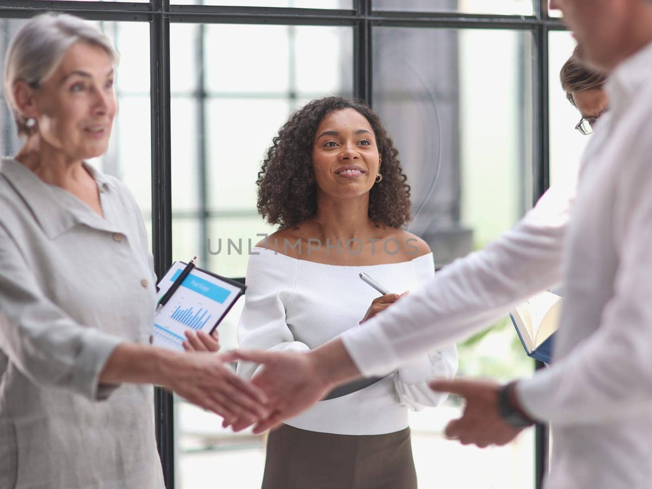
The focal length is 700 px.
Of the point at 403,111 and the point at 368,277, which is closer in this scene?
the point at 368,277

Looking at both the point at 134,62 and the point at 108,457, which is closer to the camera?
the point at 108,457

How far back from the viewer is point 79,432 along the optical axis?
5.46 ft

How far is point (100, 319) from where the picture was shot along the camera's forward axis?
167 centimetres

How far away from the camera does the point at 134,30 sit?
3.16m

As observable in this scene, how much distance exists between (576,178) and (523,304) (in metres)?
1.10

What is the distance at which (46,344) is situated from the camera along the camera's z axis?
1.46 meters

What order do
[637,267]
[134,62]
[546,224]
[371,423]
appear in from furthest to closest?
1. [134,62]
2. [371,423]
3. [546,224]
4. [637,267]

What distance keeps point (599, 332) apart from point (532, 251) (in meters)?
0.50

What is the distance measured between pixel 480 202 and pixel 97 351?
2581 mm

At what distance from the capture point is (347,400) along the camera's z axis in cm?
242

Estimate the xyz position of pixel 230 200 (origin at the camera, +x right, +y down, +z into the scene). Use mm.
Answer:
(-462, -211, 3372)

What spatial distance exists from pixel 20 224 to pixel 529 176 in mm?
2787

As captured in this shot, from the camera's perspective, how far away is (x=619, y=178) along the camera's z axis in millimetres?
1139

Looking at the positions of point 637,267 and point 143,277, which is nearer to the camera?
point 637,267

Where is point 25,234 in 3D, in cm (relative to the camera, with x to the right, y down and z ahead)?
(-69, -2, 158)

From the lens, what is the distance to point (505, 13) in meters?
3.59

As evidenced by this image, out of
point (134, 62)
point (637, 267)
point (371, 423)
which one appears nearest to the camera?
point (637, 267)

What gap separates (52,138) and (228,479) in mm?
2364

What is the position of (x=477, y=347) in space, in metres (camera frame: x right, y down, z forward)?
(0.84, 0.57, 3.87)

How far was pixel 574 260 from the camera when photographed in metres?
1.23

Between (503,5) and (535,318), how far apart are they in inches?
72.1

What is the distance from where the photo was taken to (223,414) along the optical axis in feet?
5.67
